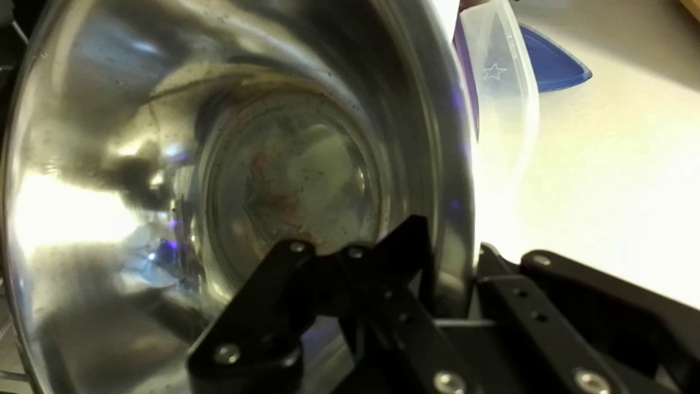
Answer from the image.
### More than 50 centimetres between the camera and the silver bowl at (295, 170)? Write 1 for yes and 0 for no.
0

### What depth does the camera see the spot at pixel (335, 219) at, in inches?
The range from the camera to the spot at pixel (335, 219) is 8.8 inches.

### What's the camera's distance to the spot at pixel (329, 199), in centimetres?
From the viewpoint of this photo, the spot at pixel (329, 199) is 22.4 centimetres away.

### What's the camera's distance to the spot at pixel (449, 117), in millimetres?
Relative to the camera, the spot at pixel (449, 117) sits at a depth of 122 millimetres.

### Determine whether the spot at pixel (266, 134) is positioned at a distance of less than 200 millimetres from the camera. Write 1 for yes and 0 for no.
0

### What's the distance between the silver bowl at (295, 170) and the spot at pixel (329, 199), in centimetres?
distance from the silver bowl at (295, 170) to the spot at pixel (329, 199) is roughly 2.7 centimetres

